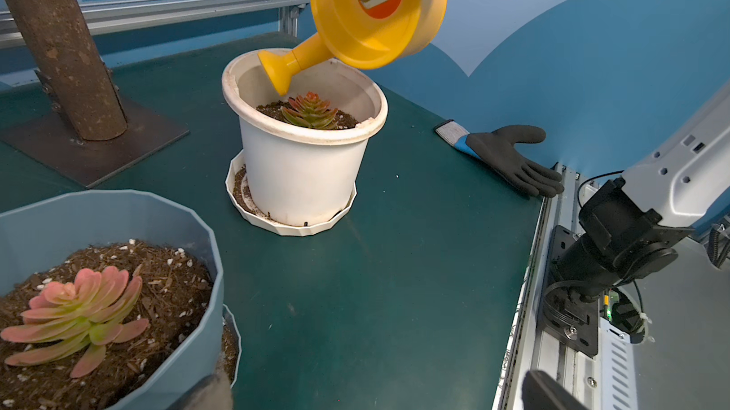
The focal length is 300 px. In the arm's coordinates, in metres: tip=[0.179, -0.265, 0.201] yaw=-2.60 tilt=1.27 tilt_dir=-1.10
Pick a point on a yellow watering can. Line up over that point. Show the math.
Yellow watering can: at (371, 30)
Spot straight below the gripper: below the picture
Error right in the picture ≈ -0.011 m
Error up in the picture ≈ 0.234 m
Picture right, in the arm's axes = (cos(yaw), sin(yaw)) = (cos(-2.60), sin(-2.60)) = (-0.857, -0.516)
Picture up, in the arm's axes = (-sin(yaw), cos(yaw)) = (0.516, -0.857)
Move = error right · picture right + error up · picture up = -0.011 · (-0.857, -0.516) + 0.234 · (0.516, -0.857) = (0.130, -0.195) m
Goal = tip + move = (0.179, -0.265) + (0.130, -0.195) = (0.309, -0.460) m
Length of the move = √(0.130² + (-0.195)²) = 0.234 m
Lined up before the move (within 0.02 m)? 0.234 ≥ 0.02, so no
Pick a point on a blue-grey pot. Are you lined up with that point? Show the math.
Blue-grey pot: at (185, 268)
Spot straight below the gripper: below the picture
Error right in the picture ≈ -0.116 m
Error up in the picture ≈ 0.093 m
Picture right, in the arm's axes = (cos(yaw), sin(yaw)) = (cos(-2.60), sin(-2.60)) = (-0.857, -0.516)
Picture up, in the arm's axes = (-sin(yaw), cos(yaw)) = (0.516, -0.857)
Move = error right · picture right + error up · picture up = -0.116 · (-0.857, -0.516) + 0.093 · (0.516, -0.857) = (0.147, -0.020) m
Goal = tip + move = (0.179, -0.265) + (0.147, -0.020) = (0.326, -0.285) m
Length of the move = √(0.147² + (-0.020)²) = 0.148 m
Lined up (within 0.02 m)? 0.148 ≥ 0.02, so no
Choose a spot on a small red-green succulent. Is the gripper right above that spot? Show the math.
Small red-green succulent: at (310, 111)
Spot straight below the gripper: below the picture
Error right in the picture ≈ -0.055 m
Error up in the picture ≈ 0.260 m
Picture right, in the arm's axes = (cos(yaw), sin(yaw)) = (cos(-2.60), sin(-2.60)) = (-0.857, -0.516)
Picture up, in the arm's axes = (-sin(yaw), cos(yaw)) = (0.516, -0.857)
Move = error right · picture right + error up · picture up = -0.055 · (-0.857, -0.516) + 0.260 · (0.516, -0.857) = (0.181, -0.194) m
Goal = tip + move = (0.179, -0.265) + (0.181, -0.194) = (0.360, -0.459) m
Length of the move = √(0.181² + (-0.194)²) = 0.265 m
Lined up (within 0.02 m)? 0.265 ≥ 0.02, so no
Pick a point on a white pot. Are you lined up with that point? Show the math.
White pot: at (302, 175)
Spot straight below the gripper: below the picture
Error right in the picture ≈ -0.052 m
Error up in the picture ≈ 0.201 m
Picture right, in the arm's axes = (cos(yaw), sin(yaw)) = (cos(-2.60), sin(-2.60)) = (-0.857, -0.516)
Picture up, in the arm's axes = (-sin(yaw), cos(yaw)) = (0.516, -0.857)
Move = error right · picture right + error up · picture up = -0.052 · (-0.857, -0.516) + 0.201 · (0.516, -0.857) = (0.148, -0.145) m
Goal = tip + move = (0.179, -0.265) + (0.148, -0.145) = (0.327, -0.410) m
Length of the move = √(0.148² + (-0.145)²) = 0.207 m
Lined up (within 0.02 m)? 0.207 ≥ 0.02, so no
